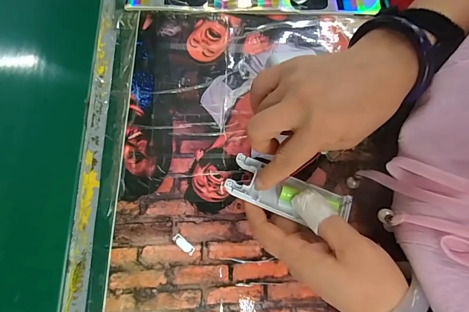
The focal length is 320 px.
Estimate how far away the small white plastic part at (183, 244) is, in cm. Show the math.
Endpoints: (173, 235), (193, 253)
Physical size ≈ 2.5 cm
Apparent size = √((193 - 173)² + (253 - 235)²) = 27 px
Distance from the camera = focal length · physical size / apparent size = 320 · 2.5 / 27 = 29.6 cm
